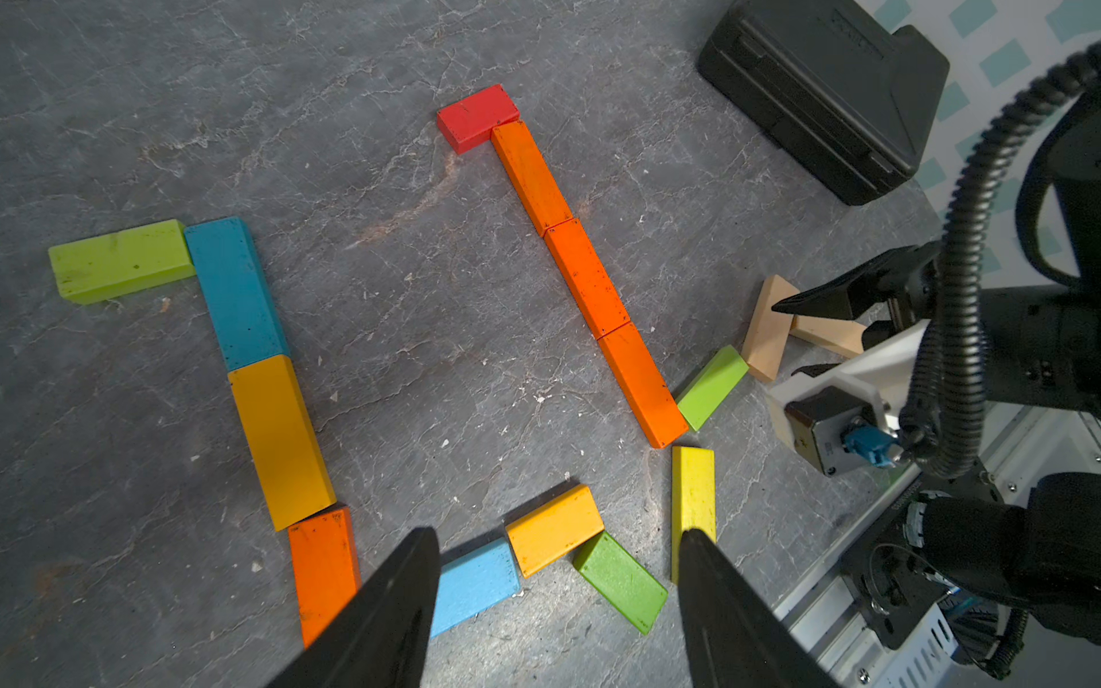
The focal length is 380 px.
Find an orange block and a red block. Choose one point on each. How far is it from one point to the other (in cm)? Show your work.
Orange block: at (640, 380), depth ≈ 29.0 cm
Red block: at (468, 120), depth ≈ 30.3 cm
Offset in the image plane ≈ 23.2 cm
Depth offset = 30.3 − 29.0 = 1.3 cm
Total distance = √(offset in the image plane² + depth offset²) = √(23.2² + 1.3²) = 23.2 cm
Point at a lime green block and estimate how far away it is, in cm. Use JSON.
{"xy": [109, 266], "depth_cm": 21.9}
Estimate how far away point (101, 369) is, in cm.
21.9
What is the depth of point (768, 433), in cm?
32.4
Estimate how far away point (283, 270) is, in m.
0.256
